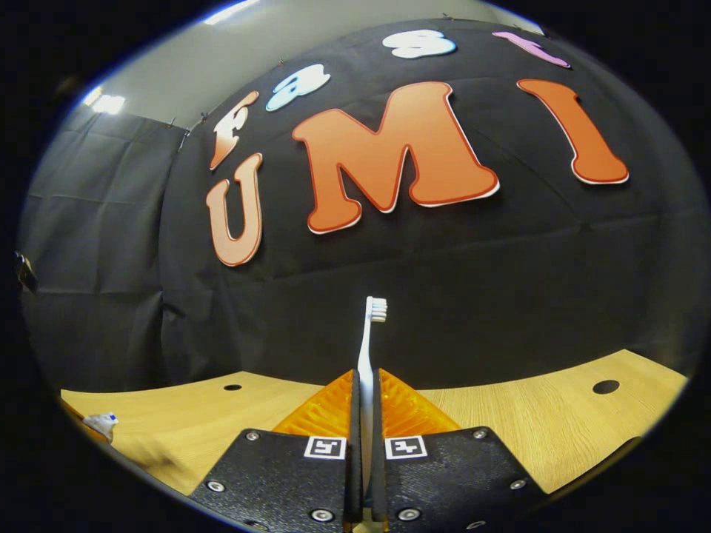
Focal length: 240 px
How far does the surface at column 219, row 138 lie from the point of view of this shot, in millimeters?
623 millimeters
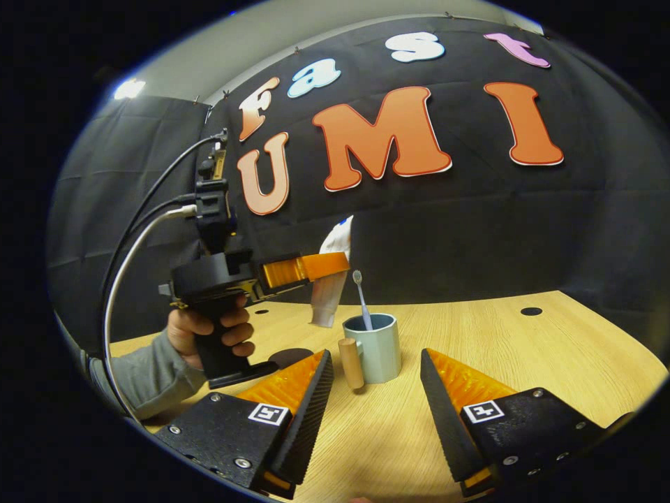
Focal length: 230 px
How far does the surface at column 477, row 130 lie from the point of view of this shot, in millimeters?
392 millimeters
